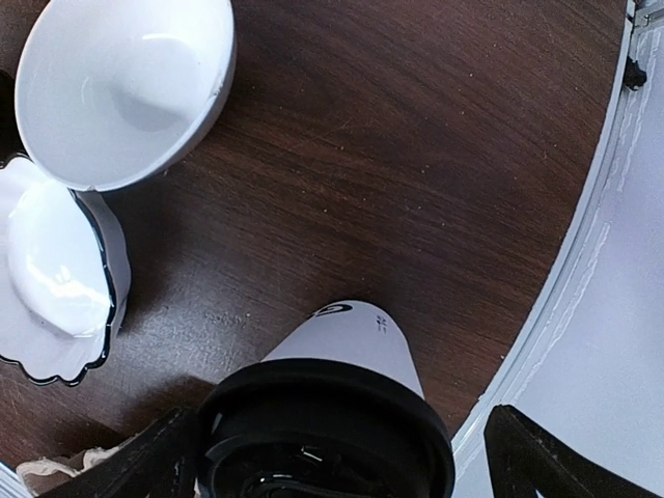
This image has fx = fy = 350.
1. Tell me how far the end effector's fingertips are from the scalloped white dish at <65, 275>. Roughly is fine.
That's about 20 centimeters.
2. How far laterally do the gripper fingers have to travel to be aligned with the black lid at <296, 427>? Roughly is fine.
Estimate: 1 centimeter left.
